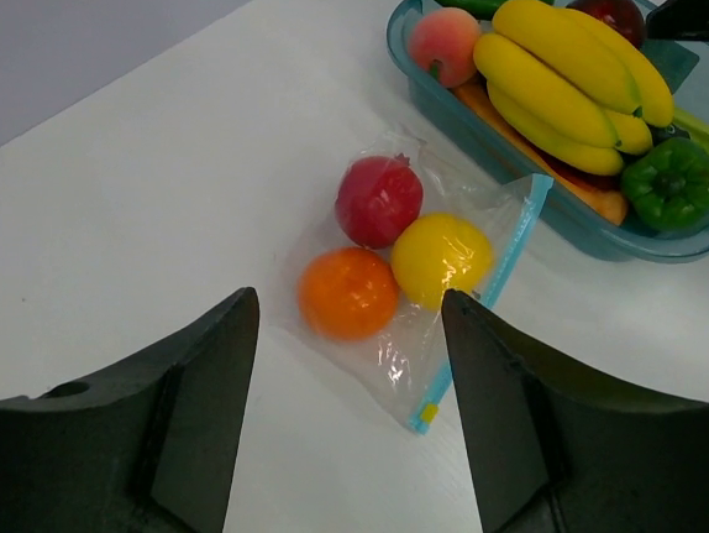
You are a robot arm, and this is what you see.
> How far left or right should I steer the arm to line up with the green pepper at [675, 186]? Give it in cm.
right: 26.4
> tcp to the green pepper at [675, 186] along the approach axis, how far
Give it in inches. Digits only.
8.4
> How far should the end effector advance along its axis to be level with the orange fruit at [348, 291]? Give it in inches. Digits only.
5.3
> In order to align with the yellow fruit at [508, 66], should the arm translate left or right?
right
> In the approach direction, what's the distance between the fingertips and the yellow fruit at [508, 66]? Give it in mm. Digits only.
293
